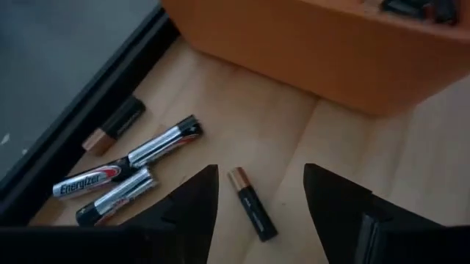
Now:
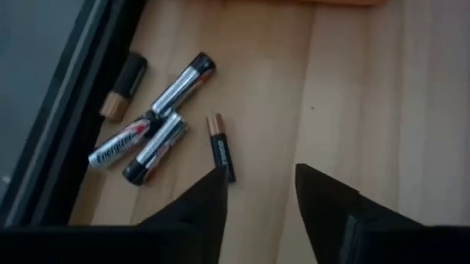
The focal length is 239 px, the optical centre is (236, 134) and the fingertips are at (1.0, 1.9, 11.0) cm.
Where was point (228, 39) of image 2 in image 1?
[226, 106]
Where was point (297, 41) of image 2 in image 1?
[291, 128]
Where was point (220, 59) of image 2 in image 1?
[211, 123]
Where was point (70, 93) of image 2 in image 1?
[65, 117]
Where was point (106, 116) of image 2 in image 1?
[87, 150]
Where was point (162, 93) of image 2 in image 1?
[142, 145]
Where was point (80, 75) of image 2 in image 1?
[80, 103]
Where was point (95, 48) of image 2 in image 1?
[101, 83]
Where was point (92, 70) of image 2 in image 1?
[90, 103]
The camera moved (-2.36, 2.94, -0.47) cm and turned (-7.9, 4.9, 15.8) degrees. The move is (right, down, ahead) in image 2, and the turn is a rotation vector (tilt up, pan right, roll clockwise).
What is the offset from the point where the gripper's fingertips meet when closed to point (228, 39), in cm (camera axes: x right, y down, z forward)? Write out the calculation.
In image 1: (226, 106)
Lens distortion: small
Without the rotation = (226, 106) rotated by (7.9, -4.9, -15.8) degrees = (193, 79)
Disparity in y = 79 - 39 = 40 px
Pixels from centre = 79 - 134 = -55 px
Depth = (focal length · move down - pixels from centre · move ahead) / disparity = (239 · 2.94 - (-55) · (-0.47)) / 40 = (702.66 - 25.85) / 40 = 676.81 / 40 = 16.9 cm
Right of the camera = (x - centre x) · depth / focal length = (228 - 236) · 16.9 / 239 = -0.6 cm
Down from the camera = (y - centre y) · depth / focal length = (39 - 134) · 16.9 / 239 = -6.7 cm
From the fingertips = (right, down, depth) - fingertips = (-0.6, -6.7, 16.9) - (1.0, 1.9, 11.0) = (-1.6, -8.6, 5.9) cm
Between the fingers? no
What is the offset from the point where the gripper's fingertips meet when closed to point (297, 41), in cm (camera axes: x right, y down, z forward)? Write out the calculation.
In image 1: (291, 128)
Lens distortion: small
Without the rotation = (291, 128) rotated by (7.9, -4.9, -15.8) degrees = (263, 83)
Disparity in y = 83 - 41 = 42 px
Pixels from centre = 83 - 134 = -51 px
Depth = (focal length · move down - pixels from centre · move ahead) / disparity = (239 · 2.94 - (-51) · (-0.47)) / 42 = (702.66 - 23.97) / 42 = 678.69 / 42 = 16.2 cm
Right of the camera = (x - centre x) · depth / focal length = (297 - 236) · 16.2 / 239 = 4.1 cm
Down from the camera = (y - centre y) · depth / focal length = (41 - 134) · 16.2 / 239 = -6.3 cm
From the fingertips = (right, down, depth) - fingertips = (4.1, -6.3, 16.2) - (1.0, 1.9, 11.0) = (3.1, -8.2, 5.2) cm
Between the fingers? no
